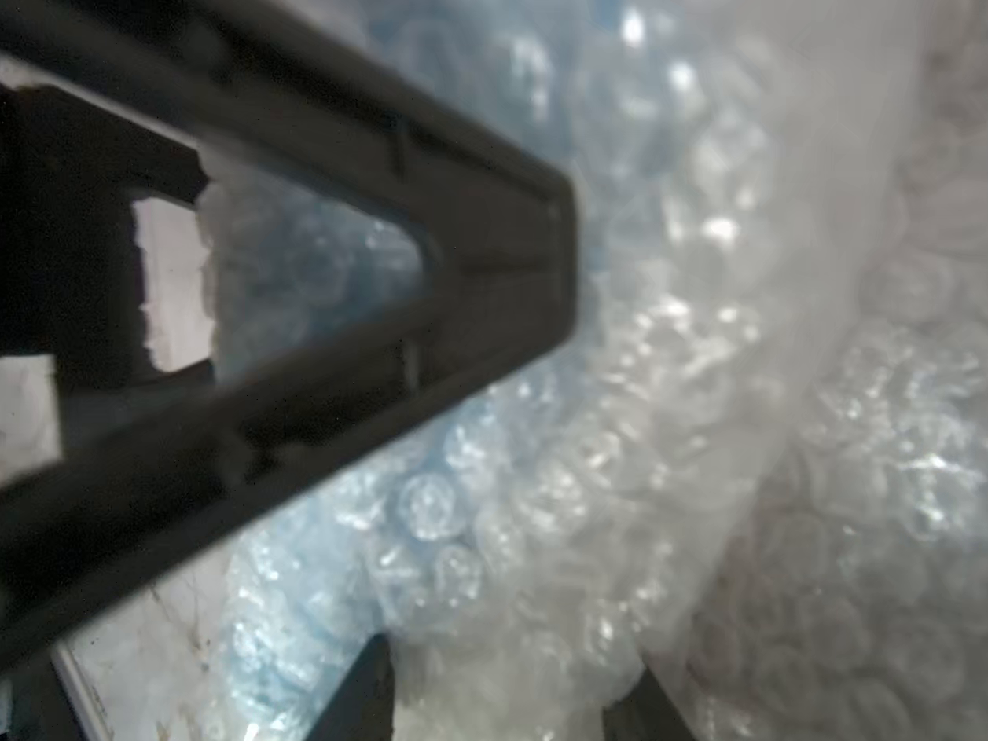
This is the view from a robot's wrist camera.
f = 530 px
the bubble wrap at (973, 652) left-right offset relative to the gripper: 6.4cm to the right.
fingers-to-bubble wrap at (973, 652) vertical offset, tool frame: 2.3cm up.
